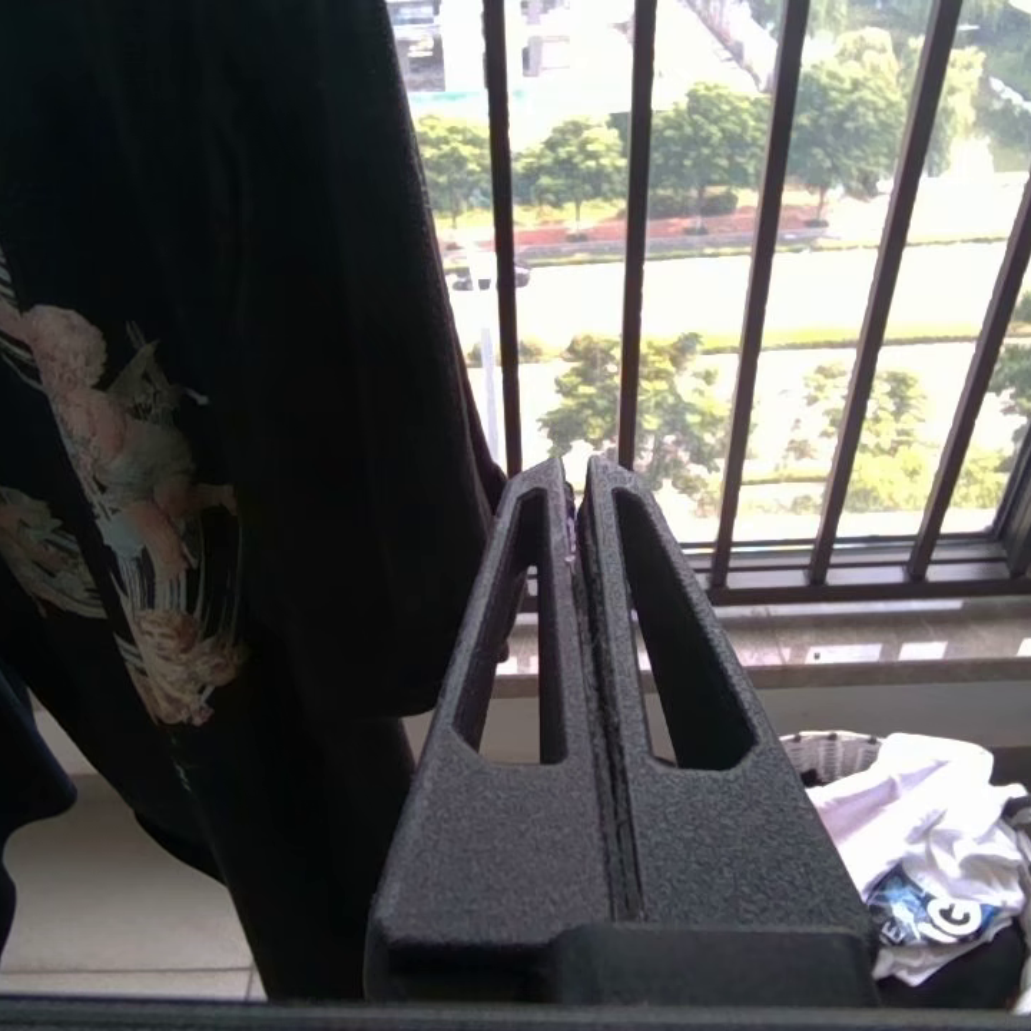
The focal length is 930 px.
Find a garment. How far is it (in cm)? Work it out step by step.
Position in the image: (912, 814)
Edges: (895, 735), (973, 949)
Span in the image = sqrt((973 - 895)^2 + (949 - 735)^2) = 228 px
Actual span: about 21.2 cm
Depth = focal length * actual span / span in the image = 930 * 21.2 / 228 = 86.5 cm
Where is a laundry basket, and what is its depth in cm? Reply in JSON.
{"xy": [829, 753], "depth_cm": 100.9}
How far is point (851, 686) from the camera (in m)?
1.183
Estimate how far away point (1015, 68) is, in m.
0.815
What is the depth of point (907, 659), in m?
1.157
